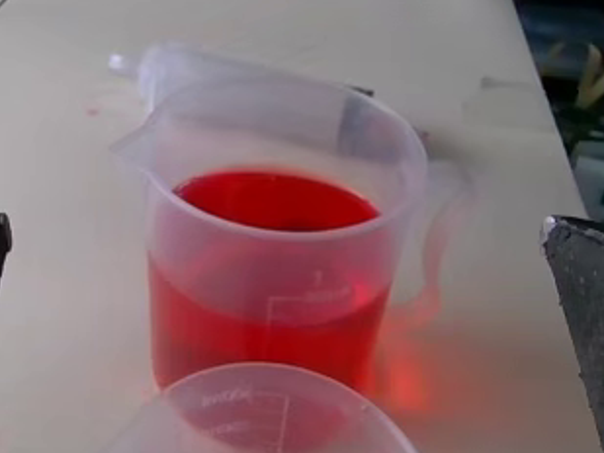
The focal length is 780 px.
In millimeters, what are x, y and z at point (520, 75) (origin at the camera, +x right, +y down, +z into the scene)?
(143, -100, 518)

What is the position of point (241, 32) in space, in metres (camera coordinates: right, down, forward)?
(-0.041, -0.133, 0.517)

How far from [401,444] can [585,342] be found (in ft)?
0.332

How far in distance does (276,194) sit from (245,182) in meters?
0.012

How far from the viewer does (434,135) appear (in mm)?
448

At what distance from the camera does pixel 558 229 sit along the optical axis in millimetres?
103

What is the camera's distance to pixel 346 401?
0.635 ft

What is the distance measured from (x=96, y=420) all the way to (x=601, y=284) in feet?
0.706

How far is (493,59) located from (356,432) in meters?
0.391

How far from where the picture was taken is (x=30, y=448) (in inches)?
10.01

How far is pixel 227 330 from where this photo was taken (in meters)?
0.236

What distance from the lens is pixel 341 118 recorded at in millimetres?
278

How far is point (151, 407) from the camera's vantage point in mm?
181

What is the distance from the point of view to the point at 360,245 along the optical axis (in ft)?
0.731

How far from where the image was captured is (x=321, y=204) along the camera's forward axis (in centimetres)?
28.5

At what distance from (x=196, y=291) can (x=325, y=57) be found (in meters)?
0.304

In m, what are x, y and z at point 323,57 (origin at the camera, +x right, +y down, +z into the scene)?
(0.014, -0.111, 0.503)
